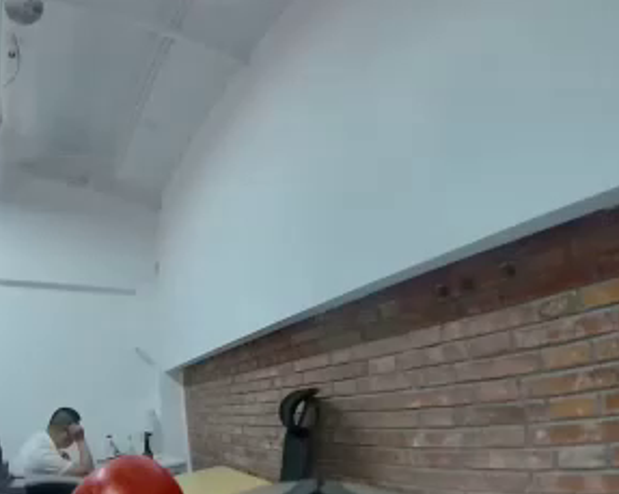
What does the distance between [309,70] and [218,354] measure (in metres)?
1.542

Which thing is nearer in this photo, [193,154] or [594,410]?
[594,410]

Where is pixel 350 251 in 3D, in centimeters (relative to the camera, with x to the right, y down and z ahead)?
(11.9, 1.1, 95.5)

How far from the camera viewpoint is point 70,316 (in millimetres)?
2071

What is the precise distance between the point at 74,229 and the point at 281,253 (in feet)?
6.889

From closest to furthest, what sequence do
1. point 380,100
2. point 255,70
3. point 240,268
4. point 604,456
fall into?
1. point 604,456
2. point 380,100
3. point 240,268
4. point 255,70

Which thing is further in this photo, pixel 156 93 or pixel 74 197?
pixel 74 197

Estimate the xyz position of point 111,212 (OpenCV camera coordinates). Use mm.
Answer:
(-1672, -349, 2628)

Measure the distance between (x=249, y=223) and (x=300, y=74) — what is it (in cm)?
68.2

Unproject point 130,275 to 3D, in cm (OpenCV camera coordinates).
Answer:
(-144.7, 17.7, 250.0)

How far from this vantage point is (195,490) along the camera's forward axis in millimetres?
1152

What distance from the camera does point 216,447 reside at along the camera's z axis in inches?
67.06

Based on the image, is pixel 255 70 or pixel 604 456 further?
pixel 255 70

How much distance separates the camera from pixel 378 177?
923mm

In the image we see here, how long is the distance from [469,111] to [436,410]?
0.774 m

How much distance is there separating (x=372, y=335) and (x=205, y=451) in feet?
5.250

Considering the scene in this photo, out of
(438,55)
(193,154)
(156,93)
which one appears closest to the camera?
(438,55)

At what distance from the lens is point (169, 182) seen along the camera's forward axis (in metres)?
2.809

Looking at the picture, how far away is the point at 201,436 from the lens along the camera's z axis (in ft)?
6.228

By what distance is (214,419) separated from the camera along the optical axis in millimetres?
1775

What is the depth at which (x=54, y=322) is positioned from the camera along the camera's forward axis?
78.25 inches

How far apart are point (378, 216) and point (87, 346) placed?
7.404ft

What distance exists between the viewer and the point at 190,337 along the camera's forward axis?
1.847 meters
